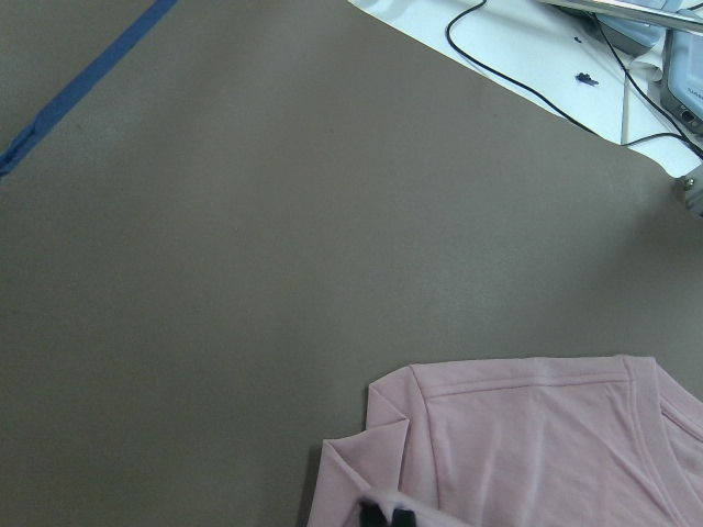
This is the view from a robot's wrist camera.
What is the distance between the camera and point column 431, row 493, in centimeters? 21.9 centimeters
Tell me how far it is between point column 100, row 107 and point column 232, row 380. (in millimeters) 154 millimeters
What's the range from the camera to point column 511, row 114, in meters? 0.356 meters
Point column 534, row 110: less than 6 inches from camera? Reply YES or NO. NO
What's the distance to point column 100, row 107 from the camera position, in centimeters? 25.5 centimeters
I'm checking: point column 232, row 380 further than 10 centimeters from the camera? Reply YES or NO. YES
